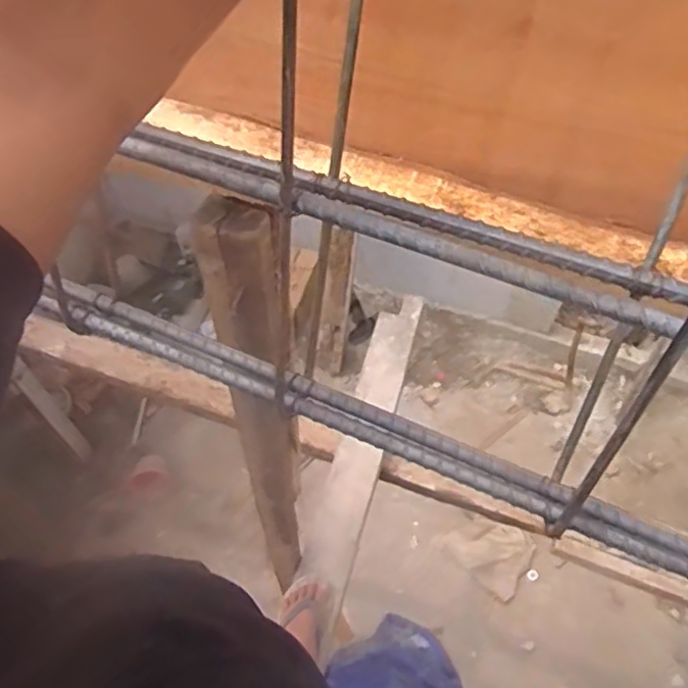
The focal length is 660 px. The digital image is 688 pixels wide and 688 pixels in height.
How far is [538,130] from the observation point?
42.2cm

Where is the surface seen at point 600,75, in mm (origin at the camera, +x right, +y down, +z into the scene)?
(147, -155, 381)

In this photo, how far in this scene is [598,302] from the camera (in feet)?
0.919

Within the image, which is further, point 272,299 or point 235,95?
point 272,299

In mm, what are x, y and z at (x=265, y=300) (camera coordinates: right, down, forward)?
(-74, -41, 629)

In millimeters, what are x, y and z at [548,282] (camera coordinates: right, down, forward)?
(88, -27, 286)

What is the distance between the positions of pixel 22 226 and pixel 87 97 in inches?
1.51

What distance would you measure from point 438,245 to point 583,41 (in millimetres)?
171

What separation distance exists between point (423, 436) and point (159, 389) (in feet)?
4.942

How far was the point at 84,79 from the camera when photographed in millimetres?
175

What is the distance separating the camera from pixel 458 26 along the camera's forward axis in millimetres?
386

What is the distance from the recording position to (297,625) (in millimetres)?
1396

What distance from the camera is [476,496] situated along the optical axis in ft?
5.302

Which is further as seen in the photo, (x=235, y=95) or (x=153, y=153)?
(x=235, y=95)

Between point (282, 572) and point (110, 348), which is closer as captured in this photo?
point (282, 572)

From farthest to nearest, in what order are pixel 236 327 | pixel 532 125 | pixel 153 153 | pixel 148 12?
pixel 236 327 > pixel 532 125 > pixel 153 153 > pixel 148 12

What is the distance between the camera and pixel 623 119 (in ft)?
1.298

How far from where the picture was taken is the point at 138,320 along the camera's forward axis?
1.432ft

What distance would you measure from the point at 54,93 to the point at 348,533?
4.810 feet

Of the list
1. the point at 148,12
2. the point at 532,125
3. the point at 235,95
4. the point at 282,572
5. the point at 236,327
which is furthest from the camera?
the point at 282,572

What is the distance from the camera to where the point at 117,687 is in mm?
238

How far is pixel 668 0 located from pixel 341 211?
0.671ft

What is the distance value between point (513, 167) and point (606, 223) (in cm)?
7.2
